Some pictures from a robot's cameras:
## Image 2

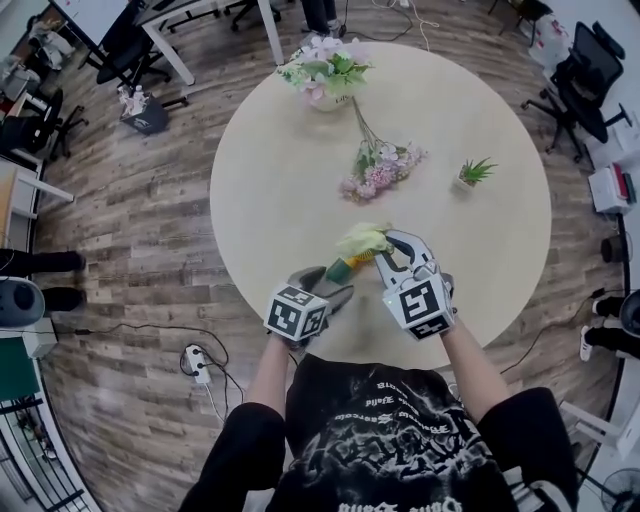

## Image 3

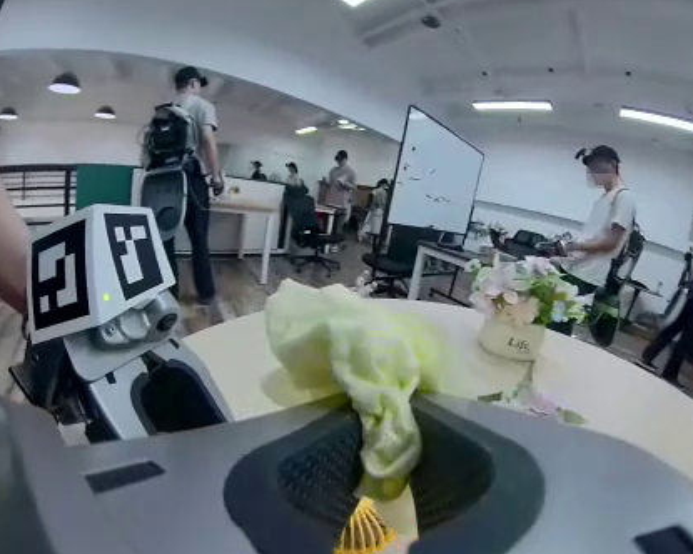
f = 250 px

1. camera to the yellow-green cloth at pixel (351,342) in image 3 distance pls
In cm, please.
about 8 centimetres
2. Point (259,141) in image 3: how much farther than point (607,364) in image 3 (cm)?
about 345 centimetres
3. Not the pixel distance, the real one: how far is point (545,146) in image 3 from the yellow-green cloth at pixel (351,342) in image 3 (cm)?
about 534 centimetres
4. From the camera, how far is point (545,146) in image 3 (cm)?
about 333 centimetres
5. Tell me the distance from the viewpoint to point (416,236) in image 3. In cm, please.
about 218 centimetres
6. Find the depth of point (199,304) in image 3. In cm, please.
about 204 centimetres
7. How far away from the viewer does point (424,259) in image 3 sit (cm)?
about 190 centimetres
